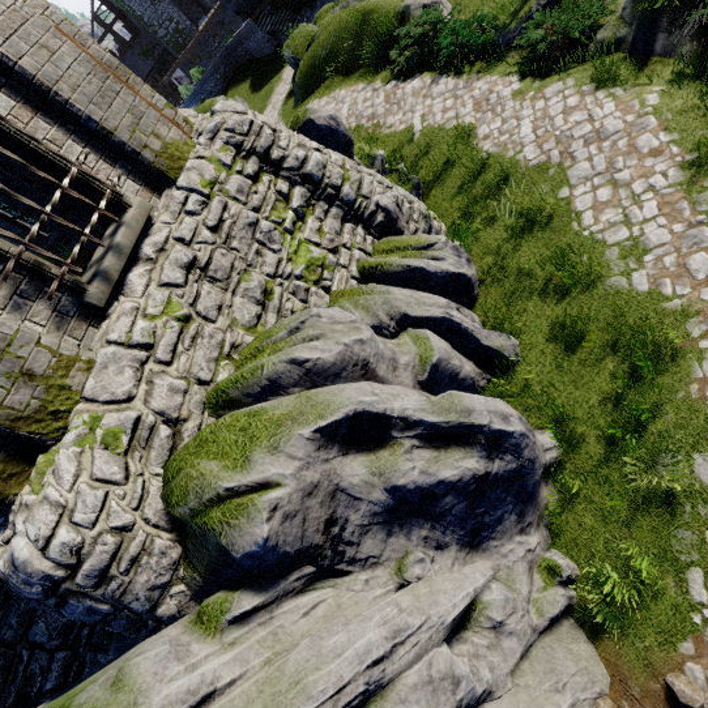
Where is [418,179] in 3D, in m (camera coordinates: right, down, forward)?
(1.68, -4.52, 10.52)

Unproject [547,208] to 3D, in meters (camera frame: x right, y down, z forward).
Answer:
(3.76, -2.83, 7.89)

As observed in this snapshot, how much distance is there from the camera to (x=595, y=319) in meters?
6.46

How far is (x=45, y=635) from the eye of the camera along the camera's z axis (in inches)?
227

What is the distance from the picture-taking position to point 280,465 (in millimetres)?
3949

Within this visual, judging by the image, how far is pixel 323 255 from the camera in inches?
280

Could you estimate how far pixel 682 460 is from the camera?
475cm

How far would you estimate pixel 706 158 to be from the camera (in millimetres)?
6321

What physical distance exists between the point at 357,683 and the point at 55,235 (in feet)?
48.1

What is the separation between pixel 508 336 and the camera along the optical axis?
695 centimetres

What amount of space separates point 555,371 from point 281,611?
5.04m

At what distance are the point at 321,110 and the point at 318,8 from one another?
87.0 ft

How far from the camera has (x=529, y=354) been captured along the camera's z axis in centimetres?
690

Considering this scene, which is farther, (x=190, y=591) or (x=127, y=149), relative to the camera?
(x=127, y=149)

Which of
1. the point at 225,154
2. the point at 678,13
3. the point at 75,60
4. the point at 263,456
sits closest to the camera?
the point at 263,456

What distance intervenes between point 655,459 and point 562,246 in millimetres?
3843

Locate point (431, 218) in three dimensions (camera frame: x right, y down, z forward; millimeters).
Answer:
(1736, -3029, 9114)

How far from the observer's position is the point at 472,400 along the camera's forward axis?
4.75m

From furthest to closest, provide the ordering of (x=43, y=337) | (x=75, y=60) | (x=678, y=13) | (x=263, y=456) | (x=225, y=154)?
(x=678, y=13), (x=225, y=154), (x=75, y=60), (x=43, y=337), (x=263, y=456)

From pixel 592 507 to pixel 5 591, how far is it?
7.69 meters

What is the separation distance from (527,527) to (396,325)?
10.7ft

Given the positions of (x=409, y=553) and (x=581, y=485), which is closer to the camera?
(x=409, y=553)

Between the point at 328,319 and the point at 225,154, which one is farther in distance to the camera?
the point at 225,154
